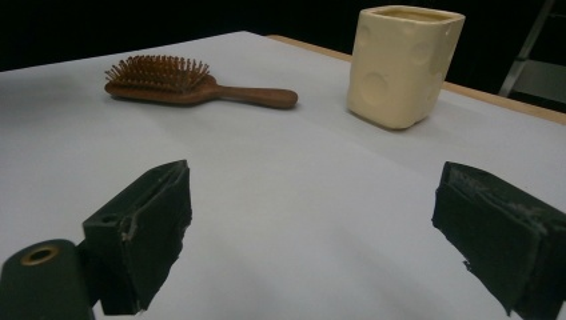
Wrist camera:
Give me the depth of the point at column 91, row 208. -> 0.214 m
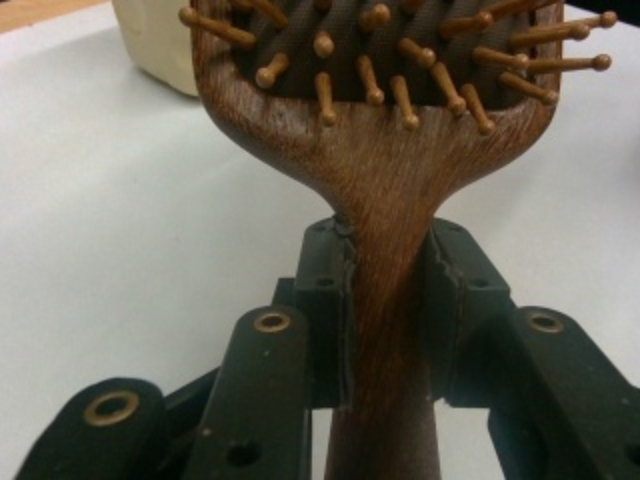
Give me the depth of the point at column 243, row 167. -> 0.249 m
